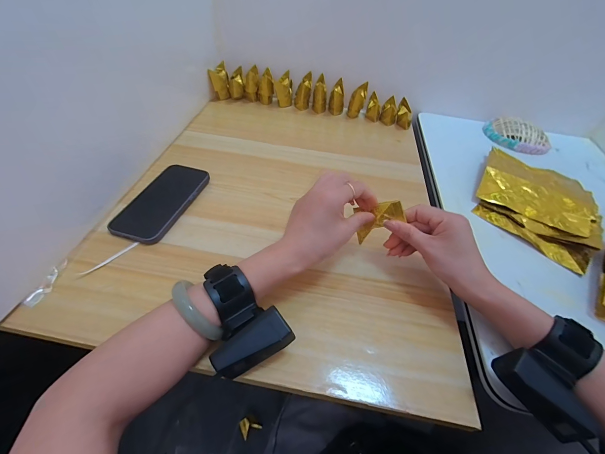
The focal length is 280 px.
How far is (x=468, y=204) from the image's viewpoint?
440 mm

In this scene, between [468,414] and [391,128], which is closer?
[468,414]

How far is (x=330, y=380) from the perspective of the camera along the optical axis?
0.868 feet

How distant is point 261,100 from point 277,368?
0.574 metres

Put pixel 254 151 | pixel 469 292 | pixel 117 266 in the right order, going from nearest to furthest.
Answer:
pixel 469 292
pixel 117 266
pixel 254 151

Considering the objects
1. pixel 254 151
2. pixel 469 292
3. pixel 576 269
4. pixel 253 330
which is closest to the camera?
pixel 253 330

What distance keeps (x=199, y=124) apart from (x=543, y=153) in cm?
69.4

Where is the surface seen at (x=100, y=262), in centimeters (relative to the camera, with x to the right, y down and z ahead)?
(-23.7, 4.1, 32.8)

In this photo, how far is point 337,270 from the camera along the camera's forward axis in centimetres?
34.8

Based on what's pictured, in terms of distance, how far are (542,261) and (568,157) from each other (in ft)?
1.127

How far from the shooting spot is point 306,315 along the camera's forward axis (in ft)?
1.001

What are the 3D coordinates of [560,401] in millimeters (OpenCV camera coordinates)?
(202, 136, 225)

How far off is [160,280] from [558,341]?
15.38 inches

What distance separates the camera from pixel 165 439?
78.6 centimetres

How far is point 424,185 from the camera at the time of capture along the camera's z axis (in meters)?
0.479

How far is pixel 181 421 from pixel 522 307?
3.017ft

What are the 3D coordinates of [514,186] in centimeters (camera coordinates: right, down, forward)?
(33.5, -6.4, 44.6)

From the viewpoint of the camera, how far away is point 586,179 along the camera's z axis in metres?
0.542

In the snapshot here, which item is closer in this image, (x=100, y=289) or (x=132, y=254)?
(x=100, y=289)

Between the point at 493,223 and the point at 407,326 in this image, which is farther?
the point at 493,223

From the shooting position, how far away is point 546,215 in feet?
1.378

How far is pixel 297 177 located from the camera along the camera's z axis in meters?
0.459

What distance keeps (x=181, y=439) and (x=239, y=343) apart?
31.22 inches
